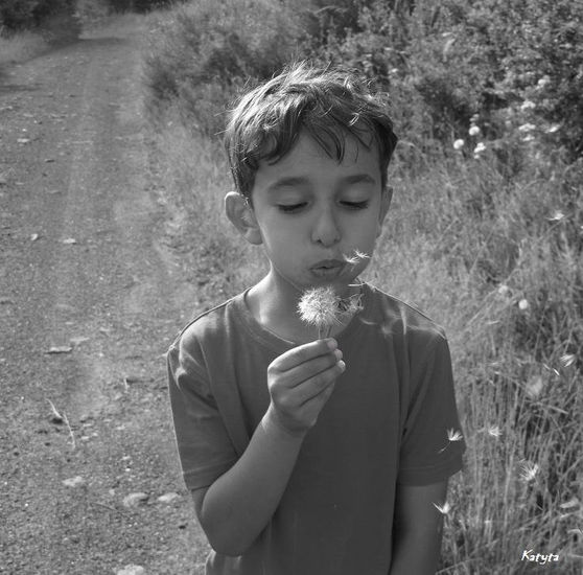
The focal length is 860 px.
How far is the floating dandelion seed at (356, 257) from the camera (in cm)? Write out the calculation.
Opposite edges: (344, 261), (369, 254)
Actual size ~ 4.6 cm
Apparent size = sqrt((369 - 344)**2 + (261 - 254)**2) = 26 px
Distance = focal length * actual size / apparent size = 860 * 4.6 / 26 = 152.2 cm
